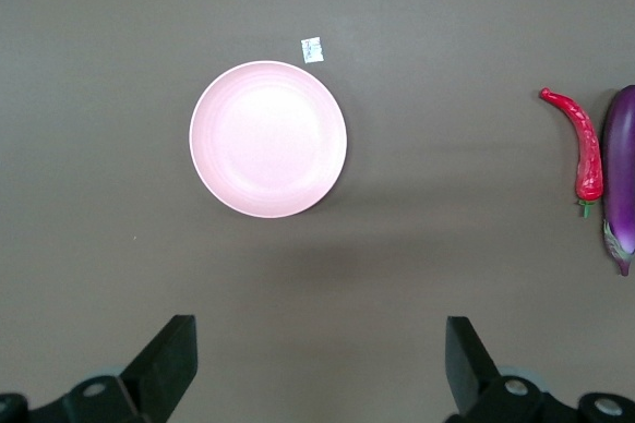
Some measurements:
Prompt: State whether the fingertips appear to the right or left of the pink plate seen at <266, 134> in the image.
Response: right

Prompt: Direction in the image for moving the small white tag to the pink plate seen at <266, 134>? Answer up or down.
Response: down

Prompt: Which lateral direction increases the gripper's distance from the small white tag?
Response: right

